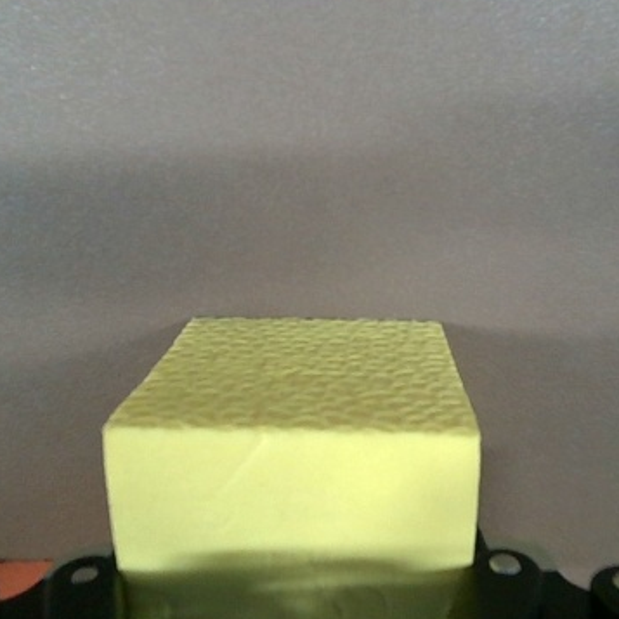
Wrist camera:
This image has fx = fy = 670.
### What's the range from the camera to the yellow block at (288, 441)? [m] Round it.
0.10 m

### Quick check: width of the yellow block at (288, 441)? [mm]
57 mm

